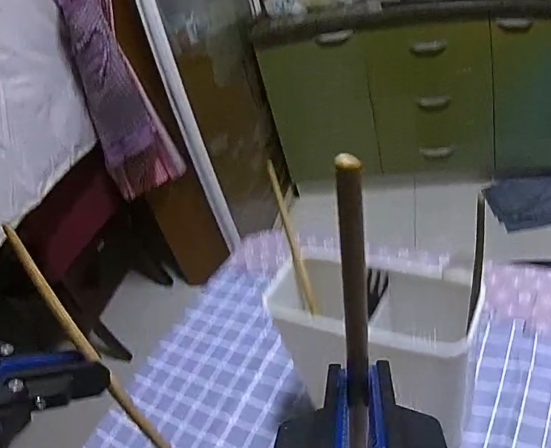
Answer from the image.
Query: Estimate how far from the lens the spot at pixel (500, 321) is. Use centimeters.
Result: 42.3 centimeters
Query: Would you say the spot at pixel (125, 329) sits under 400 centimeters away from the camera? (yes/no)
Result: Yes
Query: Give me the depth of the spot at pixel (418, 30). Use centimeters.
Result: 148.3 centimeters
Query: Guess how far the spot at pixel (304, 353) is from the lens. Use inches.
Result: 12.8 inches
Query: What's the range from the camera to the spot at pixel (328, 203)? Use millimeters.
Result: 2025 millimeters
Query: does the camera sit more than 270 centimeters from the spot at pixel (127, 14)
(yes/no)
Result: No
